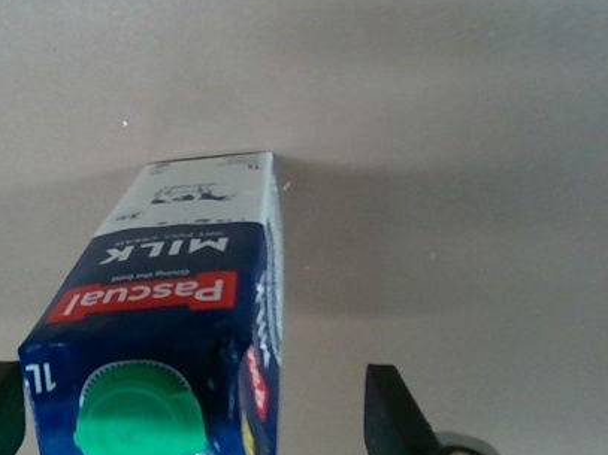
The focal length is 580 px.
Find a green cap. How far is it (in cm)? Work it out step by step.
Location: (141, 425)
Edges: (83, 453), (188, 386)
Apparent span = √((188 - 83)² + (453 - 386)²) = 125 px
Actual span ≈ 3.4 cm
Distance = focal length · actual span / apparent span = 580 · 3.4 / 125 = 15.8 cm
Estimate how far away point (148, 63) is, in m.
0.326
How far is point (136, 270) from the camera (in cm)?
19.9
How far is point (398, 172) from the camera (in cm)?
33.6
